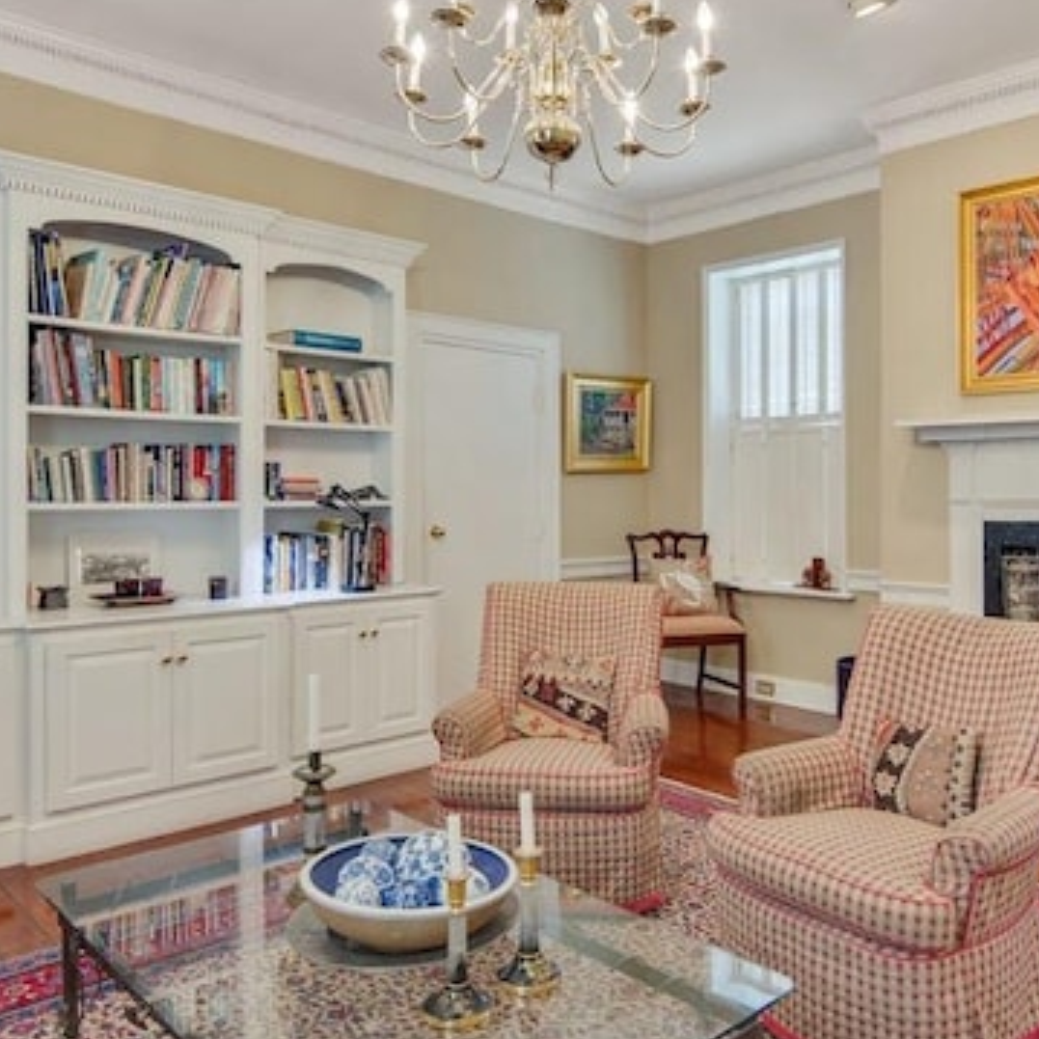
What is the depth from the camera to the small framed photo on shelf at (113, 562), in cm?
395.9
